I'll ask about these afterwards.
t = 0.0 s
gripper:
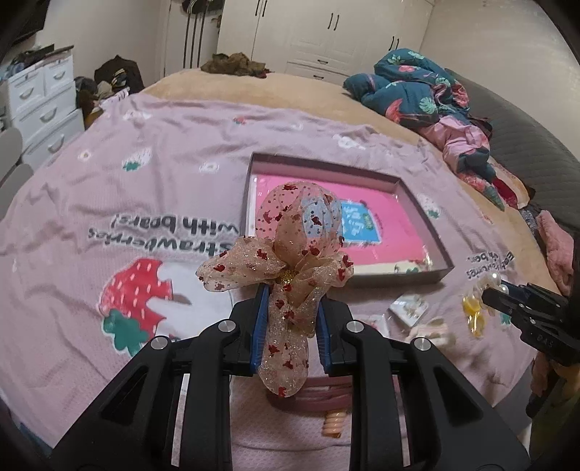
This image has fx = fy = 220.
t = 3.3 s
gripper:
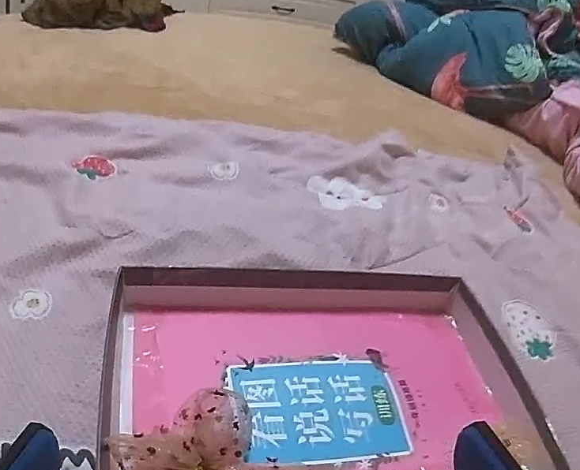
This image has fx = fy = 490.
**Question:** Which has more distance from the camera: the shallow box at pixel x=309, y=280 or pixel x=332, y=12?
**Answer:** Pixel x=332, y=12.

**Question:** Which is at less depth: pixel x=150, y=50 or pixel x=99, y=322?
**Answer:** Pixel x=99, y=322.

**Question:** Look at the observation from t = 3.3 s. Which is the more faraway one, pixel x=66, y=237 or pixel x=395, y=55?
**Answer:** Pixel x=395, y=55.

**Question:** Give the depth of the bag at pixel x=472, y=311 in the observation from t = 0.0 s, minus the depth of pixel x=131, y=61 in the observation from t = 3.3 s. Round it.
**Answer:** -69 cm.

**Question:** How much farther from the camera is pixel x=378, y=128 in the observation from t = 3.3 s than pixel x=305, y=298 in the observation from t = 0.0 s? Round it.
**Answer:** 75 cm.

